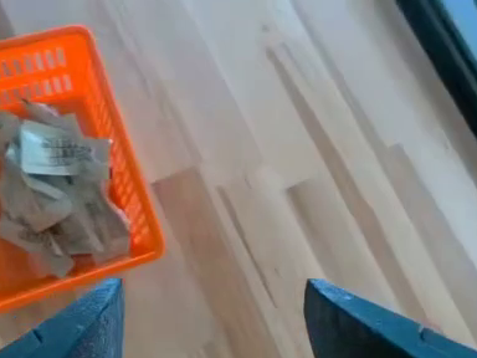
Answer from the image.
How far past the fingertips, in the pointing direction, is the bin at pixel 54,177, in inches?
6.1 in in the pointing direction.
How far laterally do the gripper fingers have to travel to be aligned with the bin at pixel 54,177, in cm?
Approximately 9.2 cm to the left.
